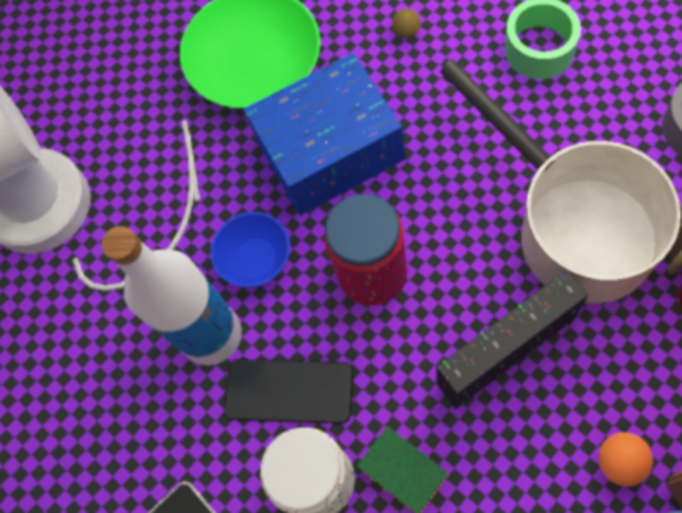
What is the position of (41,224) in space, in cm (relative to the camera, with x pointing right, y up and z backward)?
(-37.2, 4.0, -103.7)

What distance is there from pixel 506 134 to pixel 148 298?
445 mm

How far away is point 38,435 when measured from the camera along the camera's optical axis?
0.977 metres

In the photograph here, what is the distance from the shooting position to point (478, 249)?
0.996 metres

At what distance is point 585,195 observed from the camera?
100.0cm

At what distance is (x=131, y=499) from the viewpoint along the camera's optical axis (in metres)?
0.937

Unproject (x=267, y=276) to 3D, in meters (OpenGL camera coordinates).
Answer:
(-0.089, -0.024, -1.005)

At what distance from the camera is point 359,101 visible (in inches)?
38.94

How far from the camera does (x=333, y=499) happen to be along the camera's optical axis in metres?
0.811

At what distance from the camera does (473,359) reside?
0.852m

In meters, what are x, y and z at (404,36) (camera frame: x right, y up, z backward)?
(0.087, 0.298, -1.098)

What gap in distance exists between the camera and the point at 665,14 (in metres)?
1.085

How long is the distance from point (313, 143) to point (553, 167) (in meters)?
0.288

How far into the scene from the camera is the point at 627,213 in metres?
0.986
